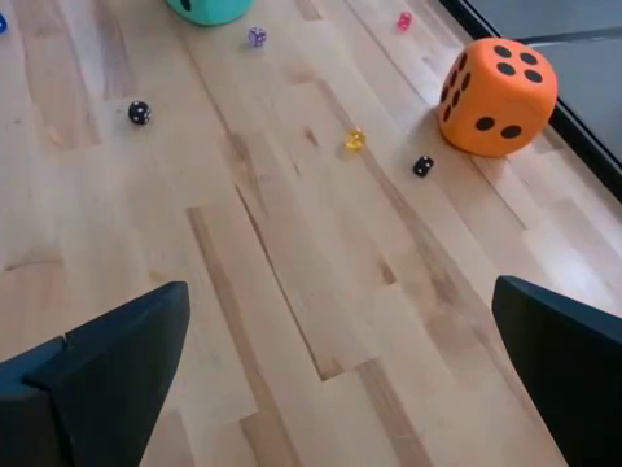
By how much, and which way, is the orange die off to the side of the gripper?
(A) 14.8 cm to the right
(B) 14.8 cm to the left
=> (A)
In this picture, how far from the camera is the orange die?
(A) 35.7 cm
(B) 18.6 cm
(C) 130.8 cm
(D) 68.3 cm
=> (A)
